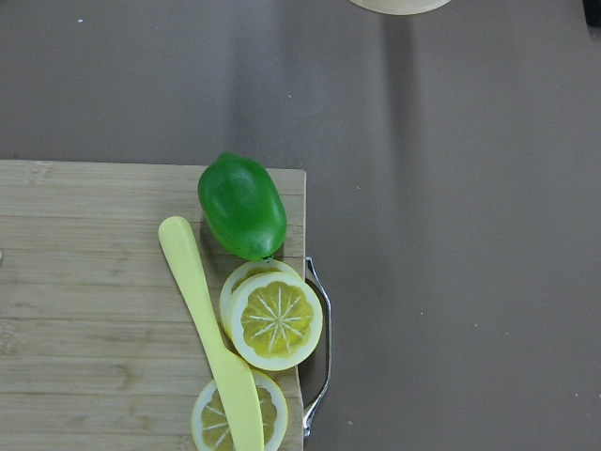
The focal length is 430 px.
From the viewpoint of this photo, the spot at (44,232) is 29.3 cm away.
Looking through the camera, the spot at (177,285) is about 28.8 cm away.
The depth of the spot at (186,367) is 27.6 cm.
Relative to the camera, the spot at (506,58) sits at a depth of 36.4 cm.
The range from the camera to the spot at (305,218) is 31.3 cm.
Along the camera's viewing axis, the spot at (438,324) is 30.5 cm out.
